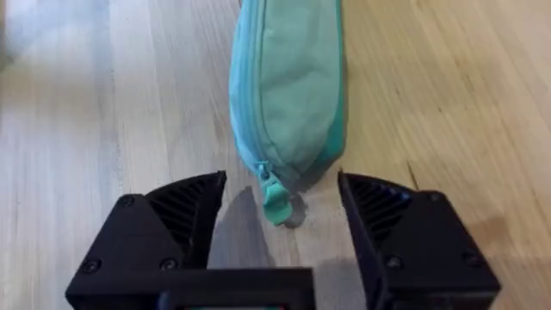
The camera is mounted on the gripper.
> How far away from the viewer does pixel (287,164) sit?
18.2 centimeters
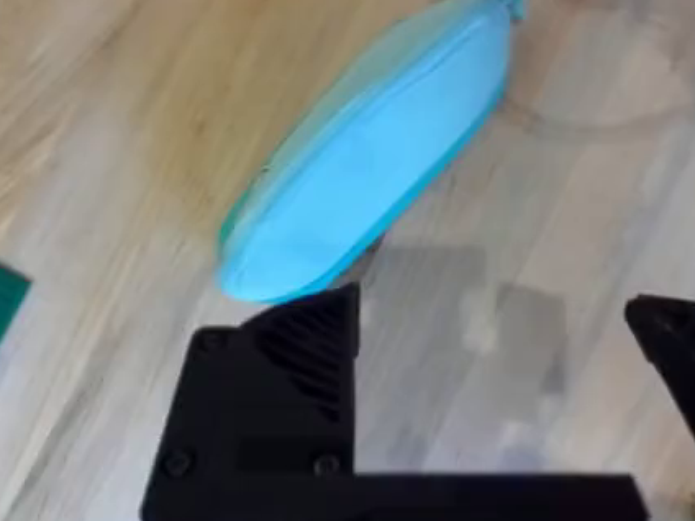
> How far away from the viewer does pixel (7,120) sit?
41.9 centimeters
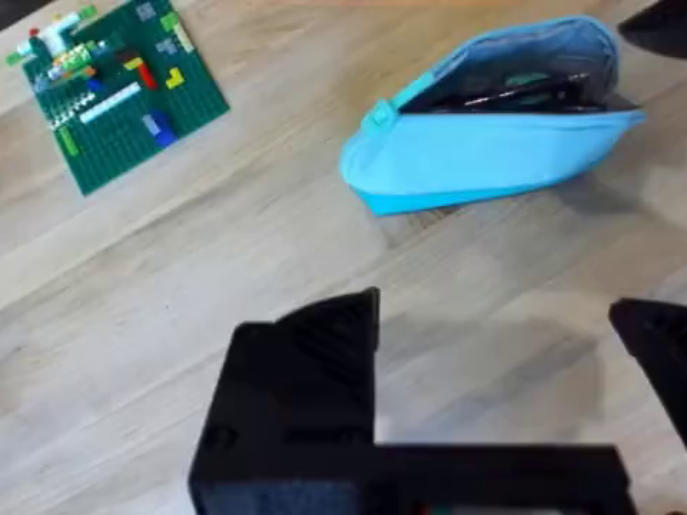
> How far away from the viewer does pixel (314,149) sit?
48.3 centimeters
